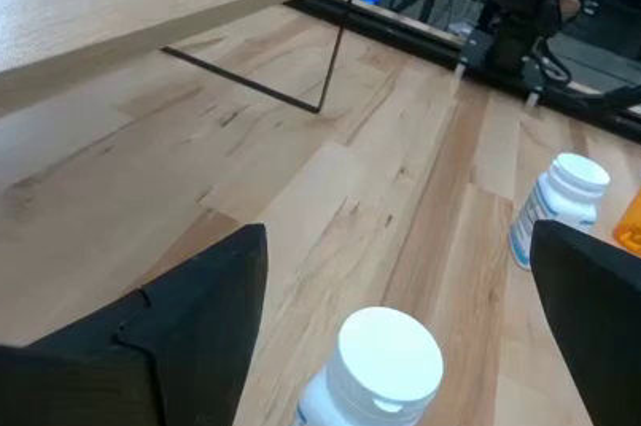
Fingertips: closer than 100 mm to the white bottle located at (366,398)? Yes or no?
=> yes
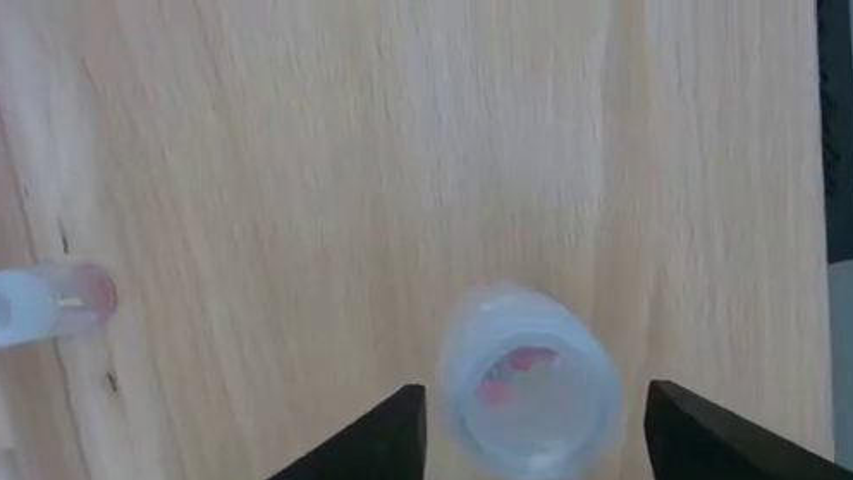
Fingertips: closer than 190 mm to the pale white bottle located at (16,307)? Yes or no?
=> no
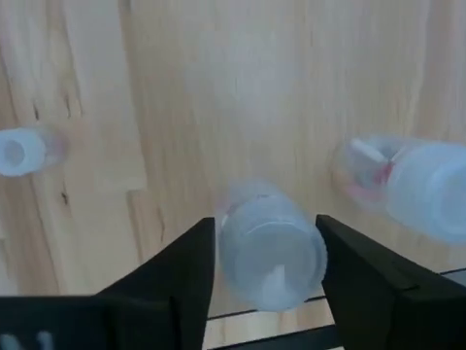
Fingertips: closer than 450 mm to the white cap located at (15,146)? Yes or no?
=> yes
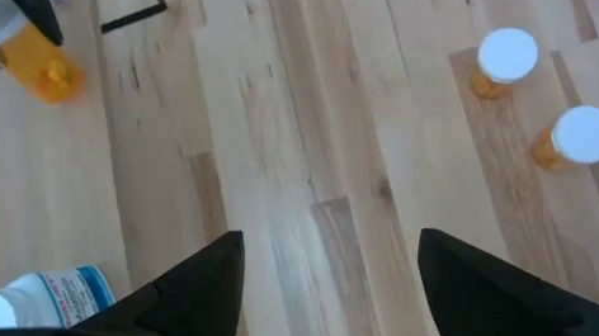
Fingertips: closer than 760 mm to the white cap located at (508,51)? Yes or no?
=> yes
